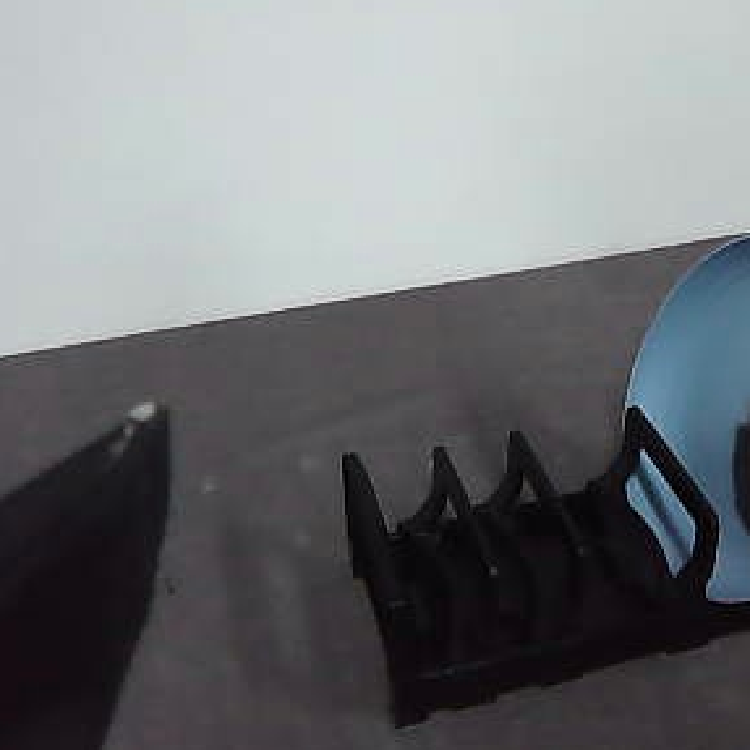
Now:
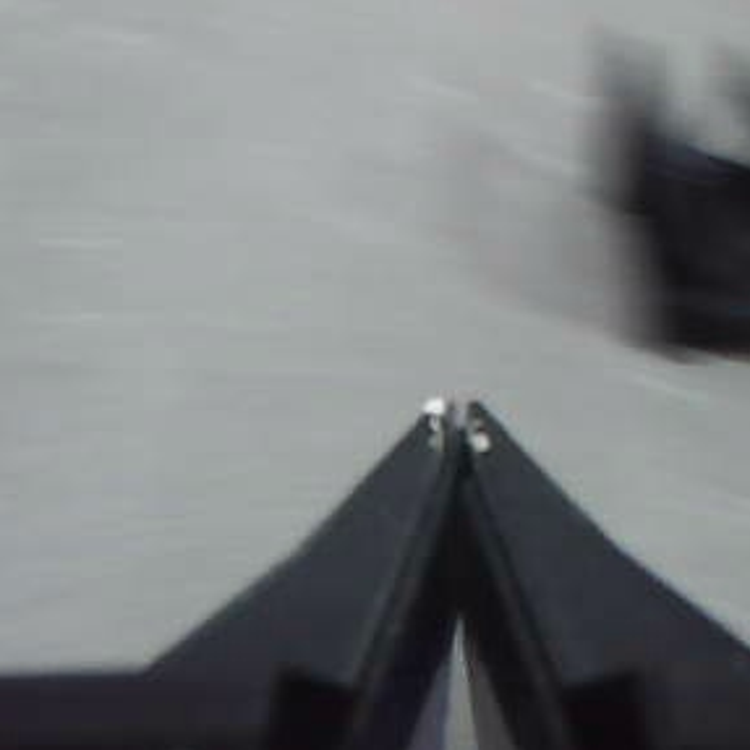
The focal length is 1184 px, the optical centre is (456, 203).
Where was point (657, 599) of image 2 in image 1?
on the gripper
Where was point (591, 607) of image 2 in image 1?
on the gripper
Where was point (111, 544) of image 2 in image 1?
out of view
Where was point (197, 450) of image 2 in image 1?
out of view
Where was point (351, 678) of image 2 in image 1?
on the gripper
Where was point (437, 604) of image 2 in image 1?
on the gripper
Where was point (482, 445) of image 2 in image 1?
on the gripper
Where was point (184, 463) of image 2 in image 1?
out of view
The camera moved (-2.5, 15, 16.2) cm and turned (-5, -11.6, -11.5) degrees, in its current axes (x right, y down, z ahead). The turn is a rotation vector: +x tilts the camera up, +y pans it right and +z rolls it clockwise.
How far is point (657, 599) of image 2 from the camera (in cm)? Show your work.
Match in image 1: it moves with the camera, so can't triangulate
Depth by eye: about 8.7 cm
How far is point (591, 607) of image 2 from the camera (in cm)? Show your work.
Match in image 1: it moves with the camera, so can't triangulate
Depth by eye: about 8.6 cm
